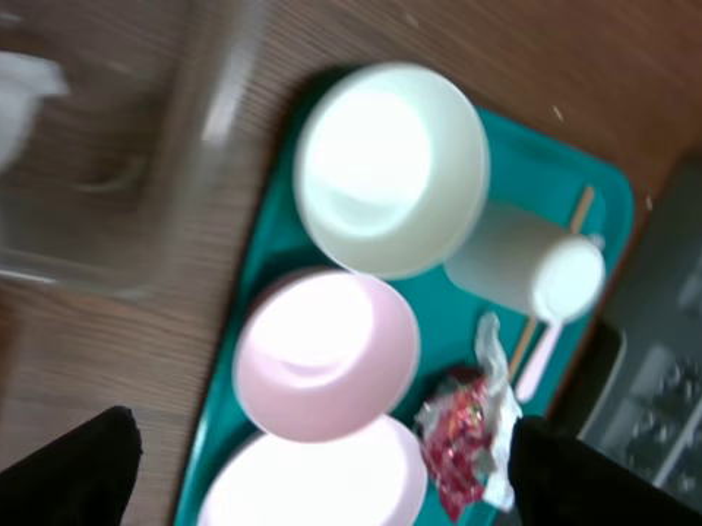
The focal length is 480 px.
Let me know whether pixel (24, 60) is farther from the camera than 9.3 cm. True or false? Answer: True.
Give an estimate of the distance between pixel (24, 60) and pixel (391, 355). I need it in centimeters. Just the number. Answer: 27.1
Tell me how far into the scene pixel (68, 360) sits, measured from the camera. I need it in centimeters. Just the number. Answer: 28.0
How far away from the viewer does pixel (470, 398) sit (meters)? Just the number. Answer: 0.381
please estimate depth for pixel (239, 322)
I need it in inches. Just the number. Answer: 12.1
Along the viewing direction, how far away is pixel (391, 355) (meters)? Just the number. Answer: 0.330
